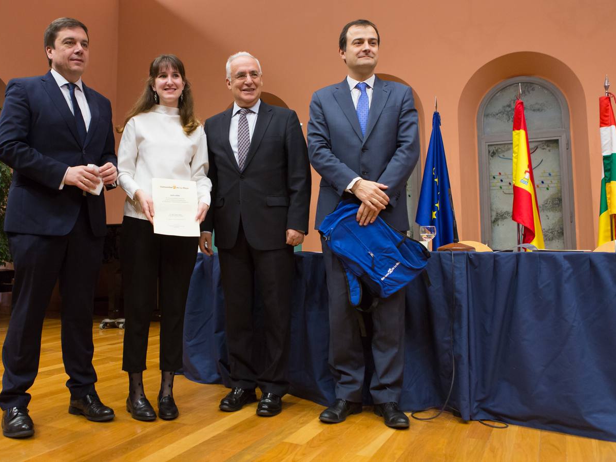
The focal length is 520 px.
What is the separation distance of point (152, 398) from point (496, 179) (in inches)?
175

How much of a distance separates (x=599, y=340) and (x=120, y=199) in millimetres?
6125

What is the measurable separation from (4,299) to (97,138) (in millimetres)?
5164

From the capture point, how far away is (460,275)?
2123 millimetres

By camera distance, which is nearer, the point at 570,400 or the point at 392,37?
the point at 570,400

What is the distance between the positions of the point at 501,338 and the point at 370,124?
3.31 feet

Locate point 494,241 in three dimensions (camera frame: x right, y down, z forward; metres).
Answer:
(2.00, 0.11, 5.63)

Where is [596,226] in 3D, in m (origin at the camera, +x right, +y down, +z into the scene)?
(2.74, -0.05, 5.00)

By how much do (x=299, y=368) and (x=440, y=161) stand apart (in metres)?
1.84

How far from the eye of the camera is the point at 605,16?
4.88m

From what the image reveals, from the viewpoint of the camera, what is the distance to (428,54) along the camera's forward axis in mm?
5481

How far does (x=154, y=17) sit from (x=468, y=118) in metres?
4.23

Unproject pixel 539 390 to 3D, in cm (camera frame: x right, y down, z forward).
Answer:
(87, 60, 198)

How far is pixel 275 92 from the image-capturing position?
6.14 m

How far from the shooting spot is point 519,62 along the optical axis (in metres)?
5.37

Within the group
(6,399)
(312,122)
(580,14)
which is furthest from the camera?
(580,14)

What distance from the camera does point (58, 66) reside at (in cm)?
201

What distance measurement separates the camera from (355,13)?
19.1 feet

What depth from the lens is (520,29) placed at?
16.9ft

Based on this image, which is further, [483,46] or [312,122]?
[483,46]

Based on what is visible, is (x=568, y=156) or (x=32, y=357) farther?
(x=568, y=156)

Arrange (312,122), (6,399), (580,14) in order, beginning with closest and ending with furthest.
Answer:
(6,399), (312,122), (580,14)

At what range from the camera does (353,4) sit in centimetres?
582
